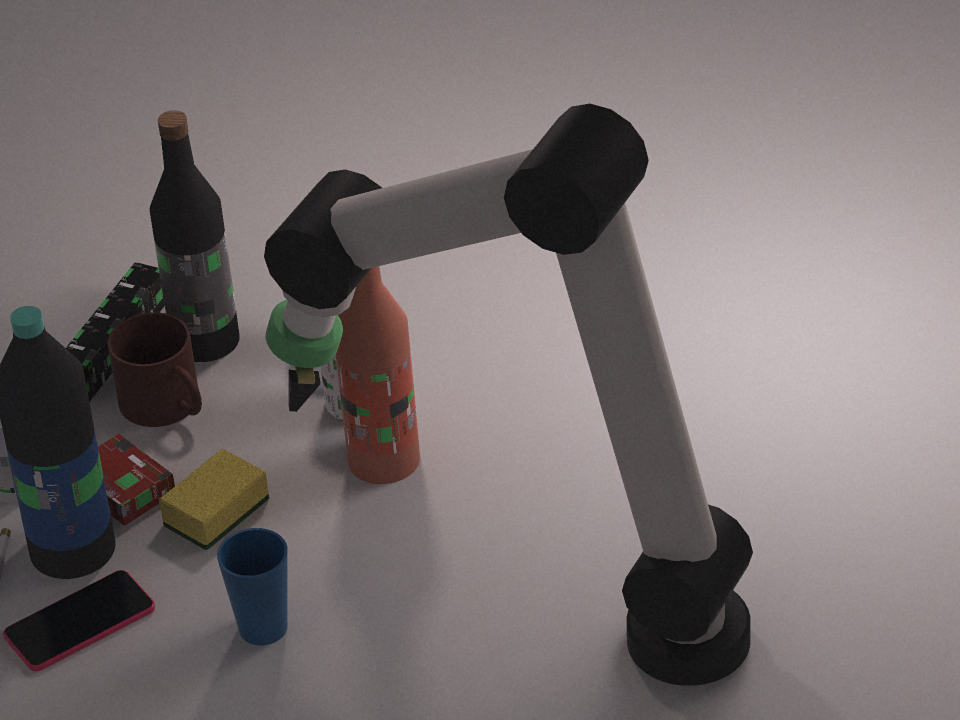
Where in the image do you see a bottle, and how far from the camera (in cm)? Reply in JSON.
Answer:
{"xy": [377, 385], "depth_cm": 304.0}

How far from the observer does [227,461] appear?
311.1 cm

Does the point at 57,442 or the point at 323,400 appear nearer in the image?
the point at 57,442

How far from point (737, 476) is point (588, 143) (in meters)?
0.628

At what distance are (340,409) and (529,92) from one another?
2.019 feet

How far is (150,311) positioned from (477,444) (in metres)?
0.423

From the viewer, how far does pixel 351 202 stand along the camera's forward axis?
2.784 meters

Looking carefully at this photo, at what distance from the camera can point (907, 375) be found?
3.212 meters

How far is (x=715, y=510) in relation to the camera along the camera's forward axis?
112.91 inches

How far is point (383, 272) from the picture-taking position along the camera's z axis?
3391mm

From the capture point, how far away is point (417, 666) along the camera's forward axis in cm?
293.2

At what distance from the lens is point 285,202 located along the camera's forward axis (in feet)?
11.473

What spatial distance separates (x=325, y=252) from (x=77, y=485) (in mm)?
391

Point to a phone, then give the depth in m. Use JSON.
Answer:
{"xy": [78, 620], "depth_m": 2.993}

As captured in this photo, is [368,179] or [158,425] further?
[158,425]

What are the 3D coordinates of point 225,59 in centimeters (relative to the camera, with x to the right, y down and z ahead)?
(-31.3, -37.0, 372.0)

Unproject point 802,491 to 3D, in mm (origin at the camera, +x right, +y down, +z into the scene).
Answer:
(330, 134, 3087)

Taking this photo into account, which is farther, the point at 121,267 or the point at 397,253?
the point at 121,267

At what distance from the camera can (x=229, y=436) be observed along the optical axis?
3.198 m
